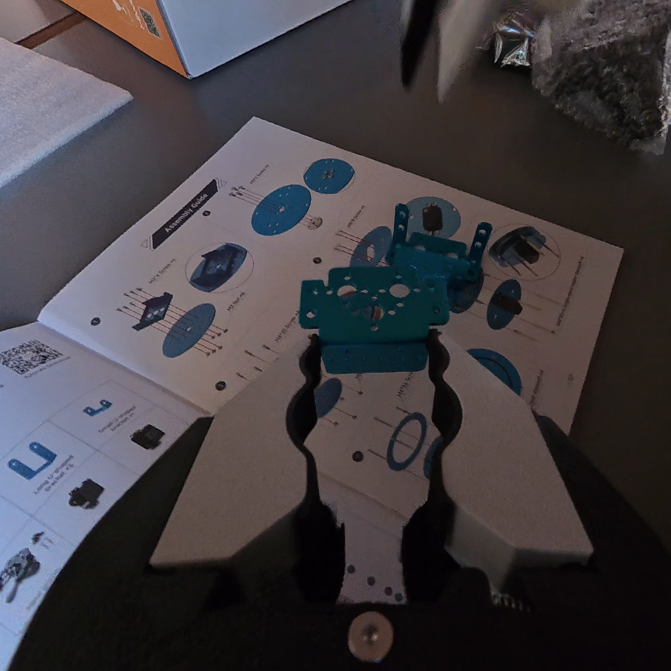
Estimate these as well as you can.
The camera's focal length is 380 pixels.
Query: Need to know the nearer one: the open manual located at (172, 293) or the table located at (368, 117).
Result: The open manual
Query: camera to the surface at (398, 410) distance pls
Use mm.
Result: 187mm
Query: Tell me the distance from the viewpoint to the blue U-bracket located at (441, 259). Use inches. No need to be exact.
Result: 9in
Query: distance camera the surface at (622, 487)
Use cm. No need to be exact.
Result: 16cm
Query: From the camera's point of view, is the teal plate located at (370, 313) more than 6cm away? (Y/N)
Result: Y
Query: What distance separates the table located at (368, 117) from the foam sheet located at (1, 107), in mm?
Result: 277mm
